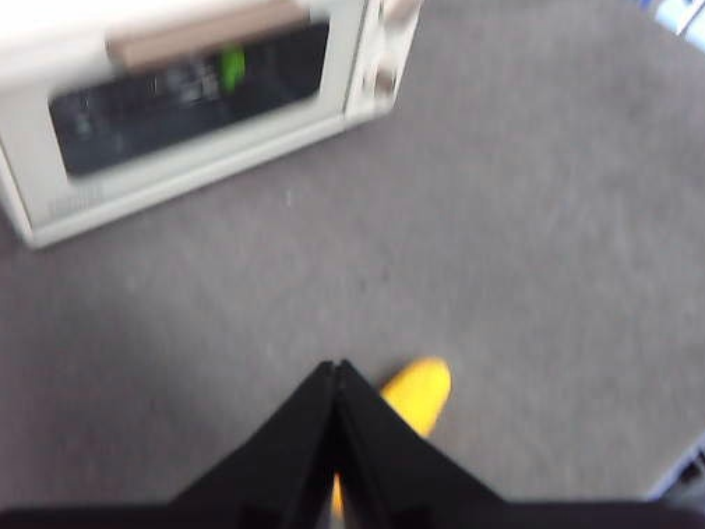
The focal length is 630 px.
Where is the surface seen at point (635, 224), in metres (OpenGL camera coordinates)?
(0.275, 0.040, -0.627)

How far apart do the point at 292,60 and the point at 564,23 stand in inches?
19.02

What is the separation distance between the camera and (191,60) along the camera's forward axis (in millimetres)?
441

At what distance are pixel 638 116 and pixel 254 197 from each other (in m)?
0.46

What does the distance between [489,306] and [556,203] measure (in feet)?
0.51

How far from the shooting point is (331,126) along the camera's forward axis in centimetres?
59.9

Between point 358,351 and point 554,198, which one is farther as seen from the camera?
point 554,198

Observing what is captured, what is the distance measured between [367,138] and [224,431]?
0.33 metres

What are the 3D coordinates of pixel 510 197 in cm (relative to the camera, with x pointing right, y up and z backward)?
(15.4, 6.6, -62.2)

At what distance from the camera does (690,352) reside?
1.791 ft

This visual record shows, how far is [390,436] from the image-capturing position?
9.6 cm

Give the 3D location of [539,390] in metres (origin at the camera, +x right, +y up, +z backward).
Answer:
(0.145, -0.098, -0.499)

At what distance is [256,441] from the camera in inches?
3.75

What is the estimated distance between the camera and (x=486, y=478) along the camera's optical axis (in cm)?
45.1

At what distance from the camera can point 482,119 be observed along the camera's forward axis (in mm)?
687

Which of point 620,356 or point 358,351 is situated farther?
point 620,356

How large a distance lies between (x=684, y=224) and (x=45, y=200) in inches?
22.83

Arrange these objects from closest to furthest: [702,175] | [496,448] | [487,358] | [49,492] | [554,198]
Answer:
[49,492], [496,448], [487,358], [554,198], [702,175]

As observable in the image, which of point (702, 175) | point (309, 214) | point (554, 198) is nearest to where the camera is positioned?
point (309, 214)

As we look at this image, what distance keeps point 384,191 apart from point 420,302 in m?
0.12

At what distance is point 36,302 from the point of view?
47.4 centimetres

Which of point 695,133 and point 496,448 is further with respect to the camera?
point 695,133

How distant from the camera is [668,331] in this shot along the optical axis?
0.56m
